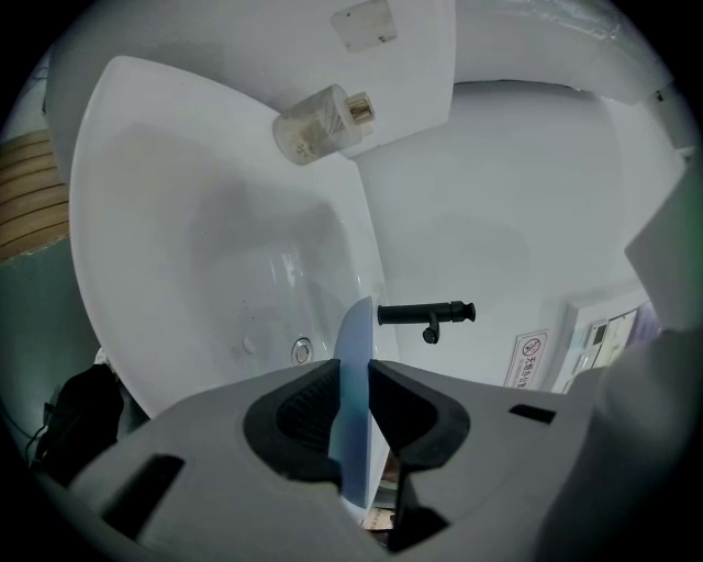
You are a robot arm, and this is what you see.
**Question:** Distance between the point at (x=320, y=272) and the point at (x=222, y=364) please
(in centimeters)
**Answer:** ~21.4 centimetres

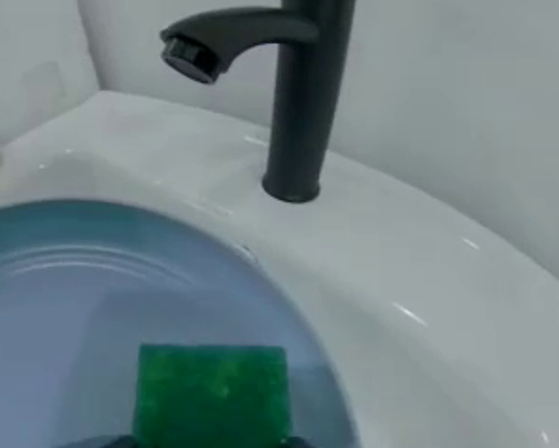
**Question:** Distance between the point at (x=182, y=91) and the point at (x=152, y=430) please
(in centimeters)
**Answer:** ~37.2 centimetres

